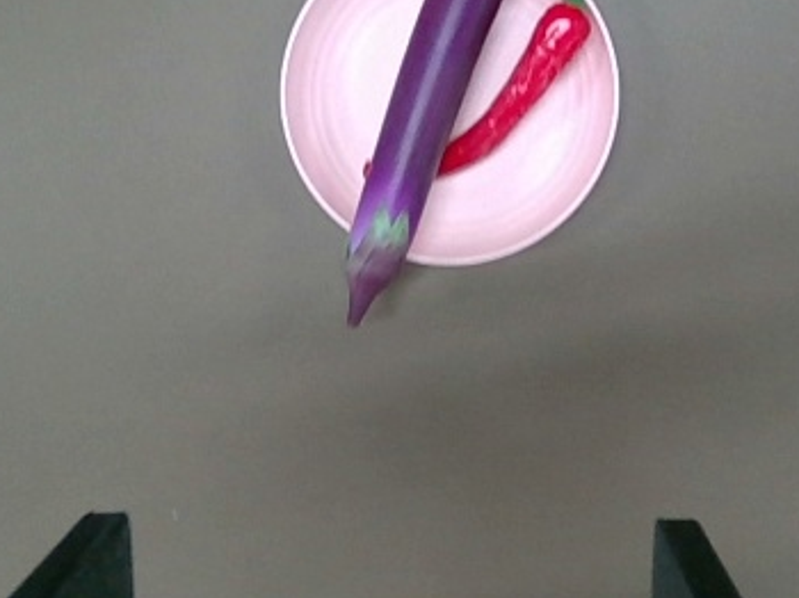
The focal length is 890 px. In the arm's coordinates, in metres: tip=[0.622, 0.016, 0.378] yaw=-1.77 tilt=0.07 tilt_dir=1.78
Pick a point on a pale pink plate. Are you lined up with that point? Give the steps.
Pale pink plate: pixel (494, 208)
Spot straight below the gripper: (478, 232)
Error right in the picture ≈ 0.010 m
Error up in the picture ≈ 0.013 m
Picture right, in the arm's axes = (cos(yaw), sin(yaw)) = (cos(-1.77), sin(-1.77)) = (-0.198, -0.980)
Picture up, in the arm's axes = (-sin(yaw), cos(yaw)) = (0.980, -0.198)
Move = error right × picture right + error up × picture up = 0.010 × (-0.198, -0.980) + 0.013 × (0.980, -0.198) = (0.011, -0.012) m
Goal = tip + move = (0.622, 0.016) + (0.011, -0.012) = (0.633, 0.004) m
Length of the move = √(0.011² + (-0.012)²) = 0.016 m
Lined up (within 0.02 m)? 0.016 < 0.02, so yes
